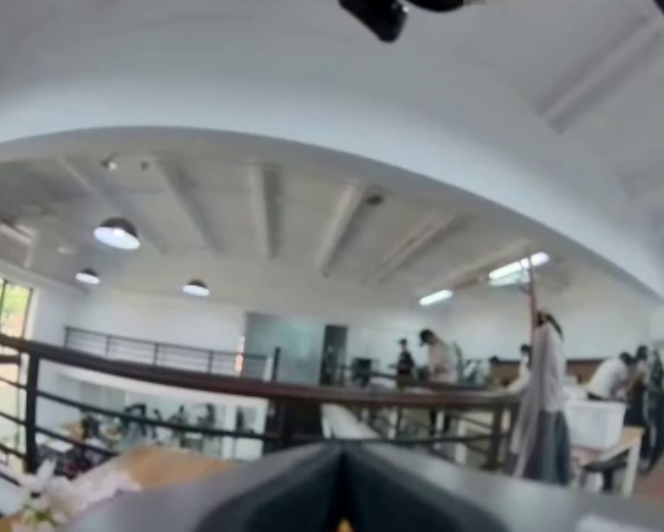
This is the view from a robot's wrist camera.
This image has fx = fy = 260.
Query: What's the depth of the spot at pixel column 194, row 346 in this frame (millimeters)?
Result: Around 5852 mm
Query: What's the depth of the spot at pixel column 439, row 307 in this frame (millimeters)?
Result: Around 6860 mm
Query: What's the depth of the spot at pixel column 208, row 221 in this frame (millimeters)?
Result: Around 5315 mm
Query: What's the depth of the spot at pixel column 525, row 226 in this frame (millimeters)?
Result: Around 1611 mm
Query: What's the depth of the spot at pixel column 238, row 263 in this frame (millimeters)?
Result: Around 6542 mm
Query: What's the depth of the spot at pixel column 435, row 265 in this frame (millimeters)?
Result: Around 5532 mm
